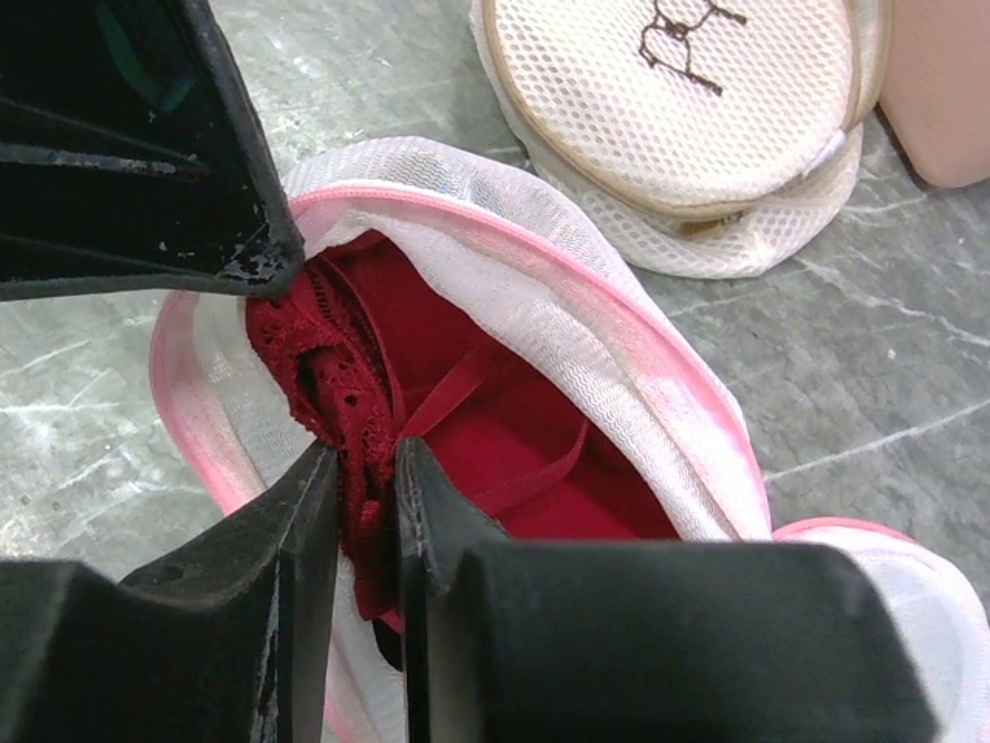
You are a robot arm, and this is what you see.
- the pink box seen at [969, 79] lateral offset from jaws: Right by 9.4 inches.
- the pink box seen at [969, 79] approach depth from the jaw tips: 7.2 inches.
